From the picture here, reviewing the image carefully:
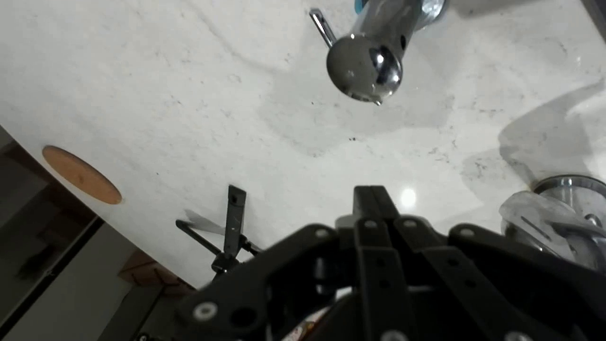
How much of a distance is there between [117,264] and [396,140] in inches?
140.69

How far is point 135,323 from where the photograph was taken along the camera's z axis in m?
2.53

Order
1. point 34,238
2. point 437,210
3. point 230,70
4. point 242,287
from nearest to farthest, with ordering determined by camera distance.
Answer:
point 242,287 → point 230,70 → point 437,210 → point 34,238

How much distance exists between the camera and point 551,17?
7.47 inches

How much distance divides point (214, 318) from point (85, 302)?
11.937ft

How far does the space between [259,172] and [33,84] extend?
37.2 centimetres

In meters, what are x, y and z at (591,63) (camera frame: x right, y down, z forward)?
(0.163, -0.062, 0.199)

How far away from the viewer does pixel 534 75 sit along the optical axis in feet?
0.71

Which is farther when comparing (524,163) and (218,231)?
(218,231)

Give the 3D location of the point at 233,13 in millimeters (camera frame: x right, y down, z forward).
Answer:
(-57, -124, 274)

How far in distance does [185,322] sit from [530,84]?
0.785 feet

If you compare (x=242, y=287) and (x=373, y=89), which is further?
(x=373, y=89)

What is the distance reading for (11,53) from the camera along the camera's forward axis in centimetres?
46.8

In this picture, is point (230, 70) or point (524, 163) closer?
point (524, 163)

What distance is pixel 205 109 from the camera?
388 millimetres

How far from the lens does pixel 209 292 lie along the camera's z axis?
0.301ft

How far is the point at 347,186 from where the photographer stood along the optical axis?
389 millimetres

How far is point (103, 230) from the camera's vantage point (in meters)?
3.27

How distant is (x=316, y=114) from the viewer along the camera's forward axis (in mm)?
321

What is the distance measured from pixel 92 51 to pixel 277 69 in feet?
0.79

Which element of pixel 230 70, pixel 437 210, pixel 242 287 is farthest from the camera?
pixel 437 210

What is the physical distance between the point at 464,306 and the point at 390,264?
2.1 centimetres

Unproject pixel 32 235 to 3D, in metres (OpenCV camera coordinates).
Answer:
(-2.425, 0.571, 3.089)
